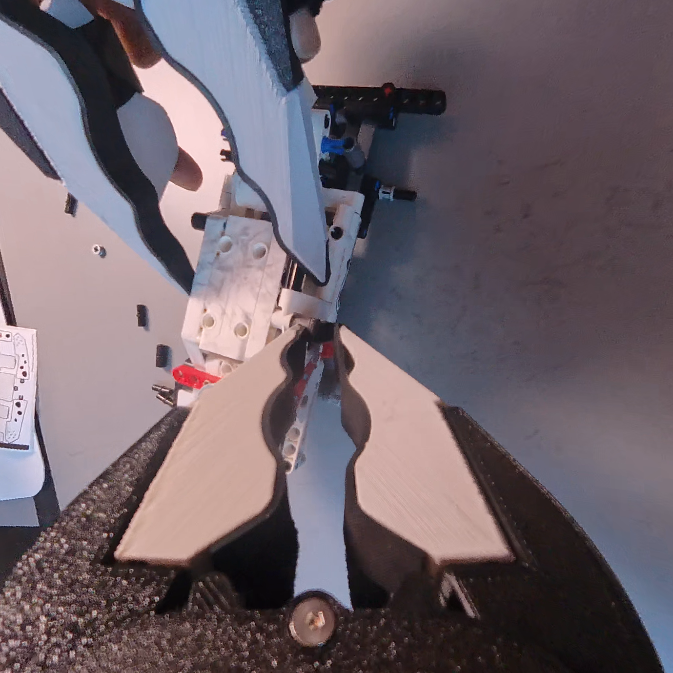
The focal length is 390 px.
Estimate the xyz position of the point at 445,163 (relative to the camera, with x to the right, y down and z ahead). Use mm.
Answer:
(56, -87, 215)

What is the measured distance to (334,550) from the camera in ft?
0.791

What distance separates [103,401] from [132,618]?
293 millimetres

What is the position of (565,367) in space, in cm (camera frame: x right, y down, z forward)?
(11.3, 1.7, 19.8)

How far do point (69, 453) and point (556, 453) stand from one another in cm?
35.9

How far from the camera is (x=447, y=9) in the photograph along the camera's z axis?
21.3 centimetres

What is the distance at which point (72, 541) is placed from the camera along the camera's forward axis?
61 millimetres

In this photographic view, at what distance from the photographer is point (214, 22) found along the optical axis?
0.102m

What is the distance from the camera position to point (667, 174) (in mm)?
185

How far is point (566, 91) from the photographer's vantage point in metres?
0.197

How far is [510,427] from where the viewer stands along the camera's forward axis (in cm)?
20.7

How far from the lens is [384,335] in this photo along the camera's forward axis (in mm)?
227

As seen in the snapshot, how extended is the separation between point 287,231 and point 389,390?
0.067 m

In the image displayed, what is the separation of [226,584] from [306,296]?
4.29 inches

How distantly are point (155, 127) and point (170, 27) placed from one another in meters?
0.070

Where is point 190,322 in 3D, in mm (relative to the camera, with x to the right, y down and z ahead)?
(-62, -4, 166)

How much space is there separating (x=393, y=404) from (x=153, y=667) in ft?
0.226

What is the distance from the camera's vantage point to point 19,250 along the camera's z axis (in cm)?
32.1
